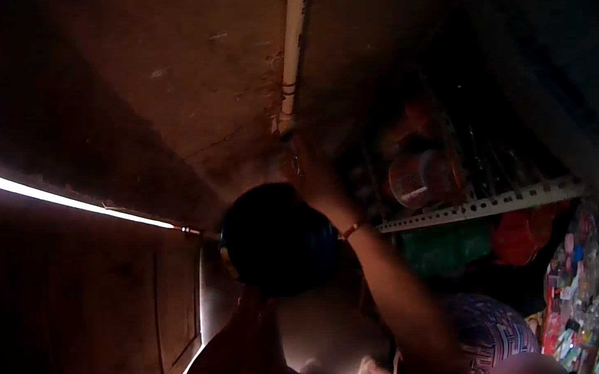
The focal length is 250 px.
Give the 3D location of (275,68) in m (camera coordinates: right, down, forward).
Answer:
(-0.033, -0.174, 0.340)

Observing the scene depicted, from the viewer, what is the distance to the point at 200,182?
26.71 inches

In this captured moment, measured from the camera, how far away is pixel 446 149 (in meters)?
0.37

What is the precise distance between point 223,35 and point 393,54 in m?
0.30

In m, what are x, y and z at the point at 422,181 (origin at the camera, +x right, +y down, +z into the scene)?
(0.257, -0.017, 0.486)

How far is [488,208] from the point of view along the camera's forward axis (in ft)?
0.99

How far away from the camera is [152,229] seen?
2.180 feet

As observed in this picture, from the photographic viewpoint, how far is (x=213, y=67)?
0.951 feet

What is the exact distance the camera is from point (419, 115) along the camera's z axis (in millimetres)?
451

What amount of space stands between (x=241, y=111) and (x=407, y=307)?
0.40 meters

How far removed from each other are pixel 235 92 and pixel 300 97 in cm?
12.8

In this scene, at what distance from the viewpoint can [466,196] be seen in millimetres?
345

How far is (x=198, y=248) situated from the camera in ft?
3.95

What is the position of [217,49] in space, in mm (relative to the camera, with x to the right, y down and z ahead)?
(-95, -168, 263)

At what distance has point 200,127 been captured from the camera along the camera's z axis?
424 millimetres

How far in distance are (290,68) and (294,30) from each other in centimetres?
7.5
